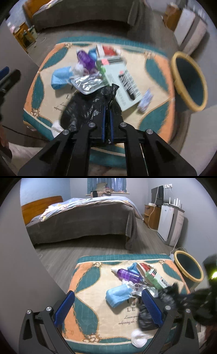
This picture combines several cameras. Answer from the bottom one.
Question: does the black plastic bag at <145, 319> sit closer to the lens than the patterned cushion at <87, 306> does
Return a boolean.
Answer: True

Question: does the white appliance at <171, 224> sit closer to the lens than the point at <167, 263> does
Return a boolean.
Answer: False

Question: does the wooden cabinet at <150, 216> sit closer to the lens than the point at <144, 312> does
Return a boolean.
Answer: False

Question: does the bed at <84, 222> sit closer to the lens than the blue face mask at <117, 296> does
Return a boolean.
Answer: False

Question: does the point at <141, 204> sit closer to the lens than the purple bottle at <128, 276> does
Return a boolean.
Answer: False

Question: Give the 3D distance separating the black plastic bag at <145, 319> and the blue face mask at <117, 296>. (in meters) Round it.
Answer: 0.11 meters.

